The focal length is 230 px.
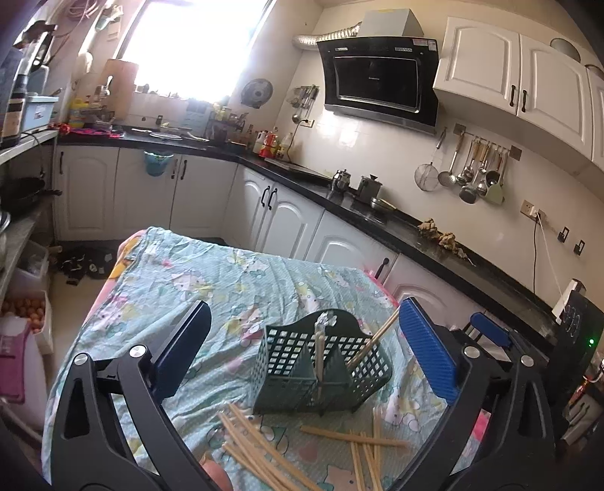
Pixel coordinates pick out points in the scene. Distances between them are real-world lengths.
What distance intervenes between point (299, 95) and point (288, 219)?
1395mm

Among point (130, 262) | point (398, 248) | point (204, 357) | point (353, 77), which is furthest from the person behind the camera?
point (353, 77)

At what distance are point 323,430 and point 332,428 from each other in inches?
0.72

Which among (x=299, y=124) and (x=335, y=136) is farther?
(x=299, y=124)

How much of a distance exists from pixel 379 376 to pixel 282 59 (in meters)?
2.454

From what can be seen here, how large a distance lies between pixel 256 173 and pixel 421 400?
1358 millimetres

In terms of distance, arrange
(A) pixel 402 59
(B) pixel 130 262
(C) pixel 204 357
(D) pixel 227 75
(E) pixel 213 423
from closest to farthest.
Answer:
(E) pixel 213 423 → (C) pixel 204 357 → (B) pixel 130 262 → (A) pixel 402 59 → (D) pixel 227 75

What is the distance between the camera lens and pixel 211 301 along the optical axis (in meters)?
0.437

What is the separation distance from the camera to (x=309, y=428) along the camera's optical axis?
0.830 ft

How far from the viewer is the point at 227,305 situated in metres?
0.445

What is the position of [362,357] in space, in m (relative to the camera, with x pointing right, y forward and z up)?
(0.094, 0.319, -0.181)

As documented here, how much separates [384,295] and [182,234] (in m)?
1.368

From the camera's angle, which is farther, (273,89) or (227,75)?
(273,89)

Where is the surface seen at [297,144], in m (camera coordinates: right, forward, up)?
(-0.038, 1.891, 0.825)

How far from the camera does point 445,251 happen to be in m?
0.922

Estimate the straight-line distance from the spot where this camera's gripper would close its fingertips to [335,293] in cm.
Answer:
51.3

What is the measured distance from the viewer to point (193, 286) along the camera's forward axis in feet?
1.485

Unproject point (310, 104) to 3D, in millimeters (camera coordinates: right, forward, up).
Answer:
(80, 1777, 1186)

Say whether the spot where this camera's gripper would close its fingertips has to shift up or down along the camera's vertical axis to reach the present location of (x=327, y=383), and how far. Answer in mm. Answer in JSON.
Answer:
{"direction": "down", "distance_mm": 140}

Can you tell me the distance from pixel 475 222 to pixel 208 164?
5.324 ft

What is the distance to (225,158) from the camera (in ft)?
4.640

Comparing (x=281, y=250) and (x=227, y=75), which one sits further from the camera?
(x=227, y=75)

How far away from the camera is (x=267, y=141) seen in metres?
1.755

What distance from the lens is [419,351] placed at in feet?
0.280

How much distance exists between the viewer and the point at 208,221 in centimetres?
158.0

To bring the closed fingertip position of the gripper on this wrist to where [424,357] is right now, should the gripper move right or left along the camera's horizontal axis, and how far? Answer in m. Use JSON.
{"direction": "right", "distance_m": 0.053}

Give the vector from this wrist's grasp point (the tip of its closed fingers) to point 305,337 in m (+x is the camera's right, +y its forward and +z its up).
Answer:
(0.005, 0.169, -0.098)
